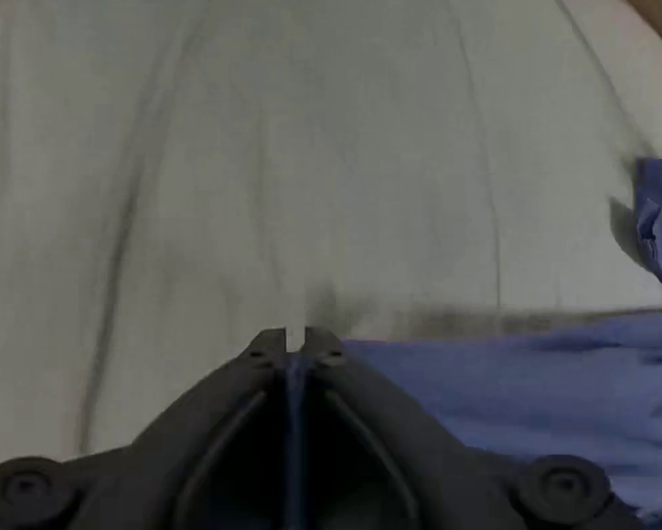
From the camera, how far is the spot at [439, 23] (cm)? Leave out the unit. 36.3
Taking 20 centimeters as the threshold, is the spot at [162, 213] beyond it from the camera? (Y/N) Y.
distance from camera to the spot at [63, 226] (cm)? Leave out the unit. 23.2
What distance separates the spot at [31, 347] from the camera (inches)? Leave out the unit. 7.9
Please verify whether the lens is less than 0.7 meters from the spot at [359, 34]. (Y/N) Y.
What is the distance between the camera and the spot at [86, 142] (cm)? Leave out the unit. 25.8
